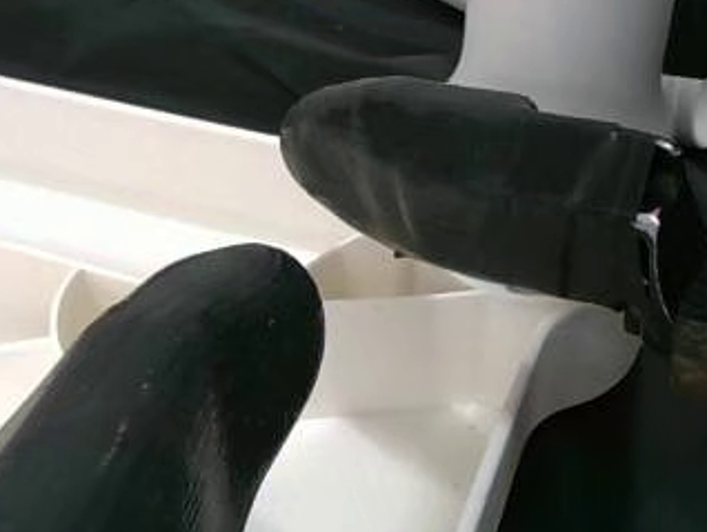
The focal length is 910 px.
Give me the depth of the spot at (101, 47). 34.0 cm.
Any idea how far the spot at (581, 136) is from the spot at (101, 47)? 26.4 cm.
Which is nearer to us in this shot, the spot at (72, 105) or the spot at (581, 136)? The spot at (581, 136).
Report the depth value at the spot at (701, 321). 10.5 cm.
Tell me how far into the scene the spot at (216, 419) sits, measured from the camera. 7.6 cm.
Estimate how far from the lens the spot at (387, 168) is. 12.7 cm.
depth from camera for the spot at (648, 192) 10.8 cm.
